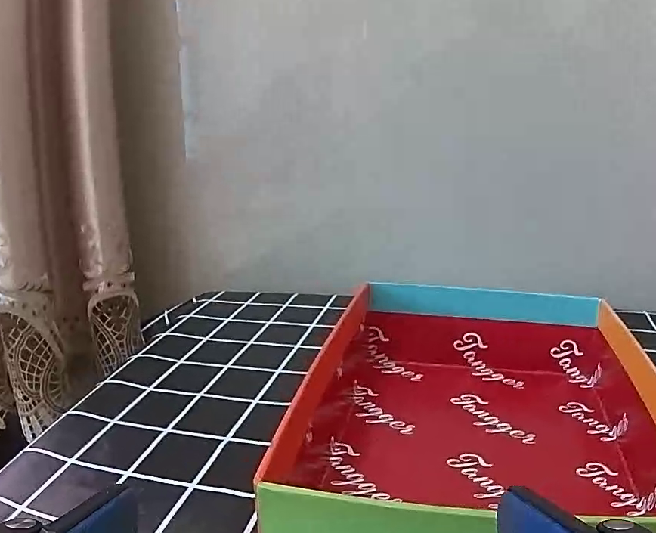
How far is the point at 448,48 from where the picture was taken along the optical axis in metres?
0.525

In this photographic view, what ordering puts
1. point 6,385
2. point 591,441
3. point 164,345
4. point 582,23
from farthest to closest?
1. point 6,385
2. point 582,23
3. point 164,345
4. point 591,441

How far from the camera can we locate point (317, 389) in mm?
251

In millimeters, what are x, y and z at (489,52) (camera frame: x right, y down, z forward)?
(157, -215, 517)

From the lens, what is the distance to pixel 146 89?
59.8 centimetres

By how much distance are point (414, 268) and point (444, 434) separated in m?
0.299

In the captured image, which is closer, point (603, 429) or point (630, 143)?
point (603, 429)

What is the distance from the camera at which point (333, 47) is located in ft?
1.797

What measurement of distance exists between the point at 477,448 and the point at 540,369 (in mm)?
114

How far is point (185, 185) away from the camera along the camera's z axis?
615 mm

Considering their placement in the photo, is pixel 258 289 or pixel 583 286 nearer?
pixel 583 286

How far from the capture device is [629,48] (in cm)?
48.2

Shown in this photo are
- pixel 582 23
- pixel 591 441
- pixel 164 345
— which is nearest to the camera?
pixel 591 441

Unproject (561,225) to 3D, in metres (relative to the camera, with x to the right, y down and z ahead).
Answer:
(0.235, -0.047, 0.538)

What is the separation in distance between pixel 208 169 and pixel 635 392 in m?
0.482

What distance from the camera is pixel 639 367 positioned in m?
0.262

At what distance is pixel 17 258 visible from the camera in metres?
0.497

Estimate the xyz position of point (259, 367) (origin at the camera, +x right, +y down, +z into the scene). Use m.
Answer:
(-0.048, 0.071, 0.393)

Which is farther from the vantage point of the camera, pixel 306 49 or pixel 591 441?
pixel 306 49

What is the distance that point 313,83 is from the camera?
56.1cm

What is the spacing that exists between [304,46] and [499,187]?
24.2cm

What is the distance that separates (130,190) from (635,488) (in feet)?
1.916

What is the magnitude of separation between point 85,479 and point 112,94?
42.5cm
